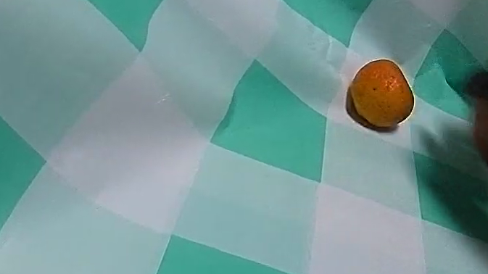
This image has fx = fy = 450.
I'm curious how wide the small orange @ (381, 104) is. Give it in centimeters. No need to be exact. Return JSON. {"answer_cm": 4}
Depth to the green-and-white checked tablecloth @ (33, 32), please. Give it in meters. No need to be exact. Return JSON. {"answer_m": 0.14}
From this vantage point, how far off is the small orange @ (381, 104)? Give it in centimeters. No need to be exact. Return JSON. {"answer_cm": 25}
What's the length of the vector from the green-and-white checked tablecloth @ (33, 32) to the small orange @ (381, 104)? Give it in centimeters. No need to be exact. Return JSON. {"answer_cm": 19}
